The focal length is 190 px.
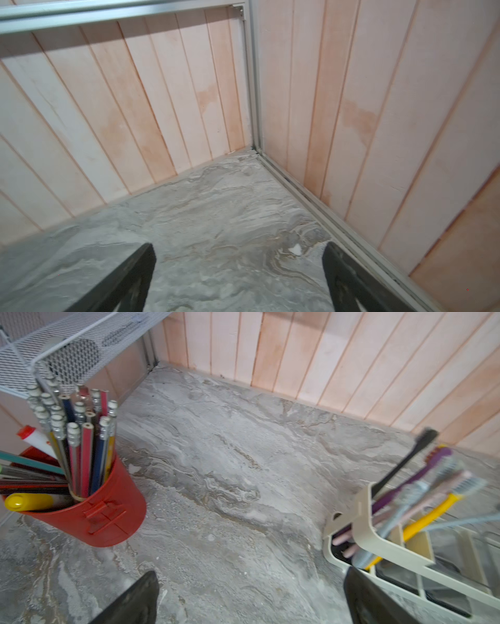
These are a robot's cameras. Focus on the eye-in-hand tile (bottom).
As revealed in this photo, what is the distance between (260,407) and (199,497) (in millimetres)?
264

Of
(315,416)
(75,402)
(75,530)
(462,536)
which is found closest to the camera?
(75,402)

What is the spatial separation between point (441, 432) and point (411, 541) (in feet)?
1.601

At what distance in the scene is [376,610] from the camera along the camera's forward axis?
7.0cm

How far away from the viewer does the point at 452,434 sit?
521mm

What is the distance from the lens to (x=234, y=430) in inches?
16.27

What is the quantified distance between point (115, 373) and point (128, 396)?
0.063 m

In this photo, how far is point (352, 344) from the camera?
420 millimetres

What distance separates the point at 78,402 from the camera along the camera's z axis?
160 mm

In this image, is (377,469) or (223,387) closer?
(377,469)

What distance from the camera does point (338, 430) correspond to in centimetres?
46.9

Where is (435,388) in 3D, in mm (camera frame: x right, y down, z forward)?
(445, -179, 450)

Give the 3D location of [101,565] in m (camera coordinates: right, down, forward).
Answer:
(-0.196, 0.120, 0.248)

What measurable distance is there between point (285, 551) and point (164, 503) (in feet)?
0.681

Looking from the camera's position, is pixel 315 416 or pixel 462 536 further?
pixel 315 416

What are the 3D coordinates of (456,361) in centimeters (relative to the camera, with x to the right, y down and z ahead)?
(44.8, -21.6, 40.6)

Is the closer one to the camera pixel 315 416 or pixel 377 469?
pixel 377 469

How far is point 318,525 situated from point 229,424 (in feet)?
0.873

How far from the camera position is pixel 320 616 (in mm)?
256

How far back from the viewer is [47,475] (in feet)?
0.660

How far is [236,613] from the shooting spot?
244 millimetres

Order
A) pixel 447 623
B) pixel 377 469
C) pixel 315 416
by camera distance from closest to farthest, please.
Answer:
1. pixel 447 623
2. pixel 377 469
3. pixel 315 416

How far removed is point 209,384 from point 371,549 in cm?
46.2
